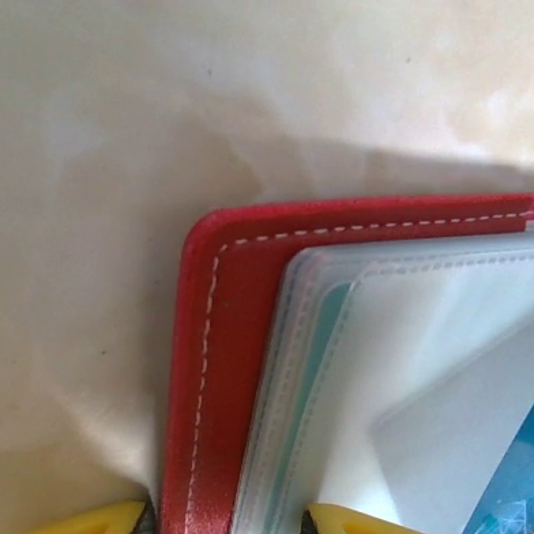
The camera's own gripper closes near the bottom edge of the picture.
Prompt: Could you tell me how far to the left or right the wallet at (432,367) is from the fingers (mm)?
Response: right: 31 mm

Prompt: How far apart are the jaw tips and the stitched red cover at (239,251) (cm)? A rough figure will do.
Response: 5 cm

